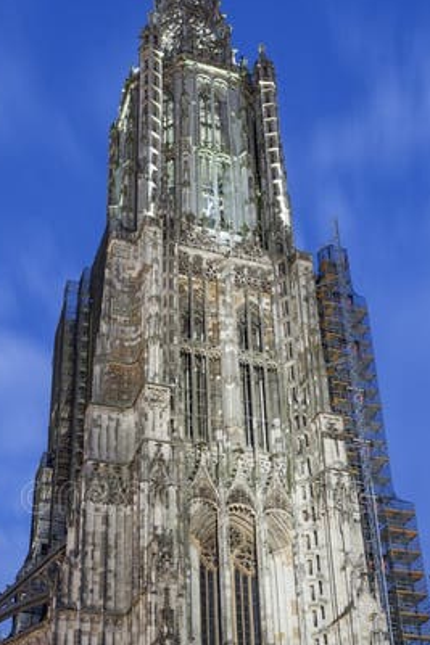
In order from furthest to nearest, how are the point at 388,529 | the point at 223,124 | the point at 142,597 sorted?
the point at 223,124 → the point at 388,529 → the point at 142,597

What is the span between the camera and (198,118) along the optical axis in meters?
52.5

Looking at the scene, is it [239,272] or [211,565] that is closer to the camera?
[211,565]

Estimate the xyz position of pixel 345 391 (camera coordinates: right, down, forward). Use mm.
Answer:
(6797, 3633, 47964)

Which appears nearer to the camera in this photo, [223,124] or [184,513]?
[184,513]

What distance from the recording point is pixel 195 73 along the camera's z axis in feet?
179

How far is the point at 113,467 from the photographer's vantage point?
37141 mm

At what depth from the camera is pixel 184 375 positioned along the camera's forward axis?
4084 centimetres

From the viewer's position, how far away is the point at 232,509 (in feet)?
122

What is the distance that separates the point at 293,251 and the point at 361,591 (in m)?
18.3

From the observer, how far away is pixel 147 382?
125 ft

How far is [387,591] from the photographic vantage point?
41.6 m

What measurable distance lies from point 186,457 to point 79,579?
22.1ft

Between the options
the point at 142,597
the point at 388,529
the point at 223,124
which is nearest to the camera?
the point at 142,597

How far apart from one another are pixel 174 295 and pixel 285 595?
14.5 m

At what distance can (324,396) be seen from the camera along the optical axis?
4173cm

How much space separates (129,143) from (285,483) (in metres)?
23.0

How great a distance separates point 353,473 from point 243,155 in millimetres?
19864

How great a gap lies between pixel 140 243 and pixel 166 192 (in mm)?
4426

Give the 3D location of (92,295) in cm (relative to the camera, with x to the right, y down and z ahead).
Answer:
(-707, -149, 5381)

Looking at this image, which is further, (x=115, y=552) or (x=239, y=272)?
(x=239, y=272)

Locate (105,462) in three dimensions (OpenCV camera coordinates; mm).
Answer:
(-4502, 5725, 37201)

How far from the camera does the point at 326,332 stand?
50.2 m
